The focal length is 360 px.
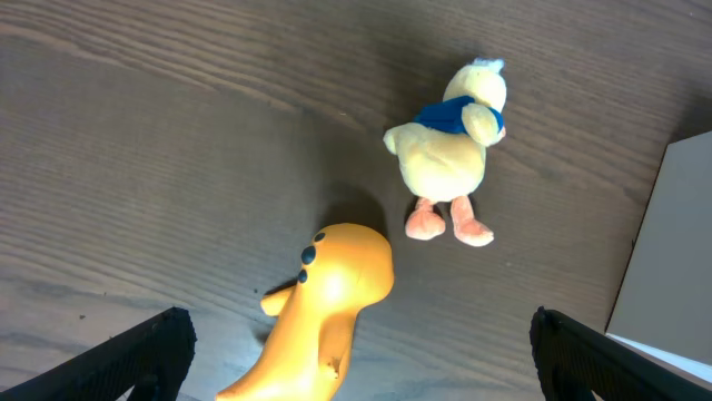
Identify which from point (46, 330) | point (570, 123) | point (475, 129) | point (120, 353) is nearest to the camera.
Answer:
point (120, 353)

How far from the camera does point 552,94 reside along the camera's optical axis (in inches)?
13.25

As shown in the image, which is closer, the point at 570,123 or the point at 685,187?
the point at 685,187

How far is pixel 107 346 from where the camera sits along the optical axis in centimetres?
7.0

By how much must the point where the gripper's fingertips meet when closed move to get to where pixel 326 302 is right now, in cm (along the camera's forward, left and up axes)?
(14.2, 2.0, -3.3)

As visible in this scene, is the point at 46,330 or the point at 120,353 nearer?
the point at 120,353

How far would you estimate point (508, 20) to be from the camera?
34.4cm

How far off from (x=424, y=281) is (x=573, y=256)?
13.6 centimetres

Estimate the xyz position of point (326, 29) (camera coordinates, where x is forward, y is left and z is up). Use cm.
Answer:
(33.0, 3.0, 15.7)

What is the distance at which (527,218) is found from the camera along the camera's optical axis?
0.319 meters

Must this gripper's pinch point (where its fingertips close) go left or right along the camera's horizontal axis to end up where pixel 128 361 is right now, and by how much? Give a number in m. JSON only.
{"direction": "left", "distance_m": 0.045}

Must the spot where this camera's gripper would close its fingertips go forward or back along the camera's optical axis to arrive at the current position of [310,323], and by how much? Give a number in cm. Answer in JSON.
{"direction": "forward", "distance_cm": 13.8}

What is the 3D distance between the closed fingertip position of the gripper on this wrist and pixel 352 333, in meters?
0.156

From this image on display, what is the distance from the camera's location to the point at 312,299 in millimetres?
239

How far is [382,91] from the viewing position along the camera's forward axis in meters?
0.325

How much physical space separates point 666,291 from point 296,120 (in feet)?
1.032

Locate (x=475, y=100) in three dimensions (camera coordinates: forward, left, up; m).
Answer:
(0.270, -0.087, 0.075)

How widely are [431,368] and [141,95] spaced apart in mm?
338

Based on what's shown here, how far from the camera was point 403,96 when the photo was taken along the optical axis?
0.326 meters

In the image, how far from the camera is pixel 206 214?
301 millimetres

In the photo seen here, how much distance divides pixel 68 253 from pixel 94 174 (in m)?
0.067

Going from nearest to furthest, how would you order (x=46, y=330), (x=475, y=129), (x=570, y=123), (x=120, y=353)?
1. (x=120, y=353)
2. (x=475, y=129)
3. (x=46, y=330)
4. (x=570, y=123)

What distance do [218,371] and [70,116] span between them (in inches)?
9.74

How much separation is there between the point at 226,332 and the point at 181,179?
5.17 inches

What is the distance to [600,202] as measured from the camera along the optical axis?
325mm

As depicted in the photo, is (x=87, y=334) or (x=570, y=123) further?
(x=570, y=123)

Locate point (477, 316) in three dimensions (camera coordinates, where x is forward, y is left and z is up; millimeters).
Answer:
(304, -100, -98)
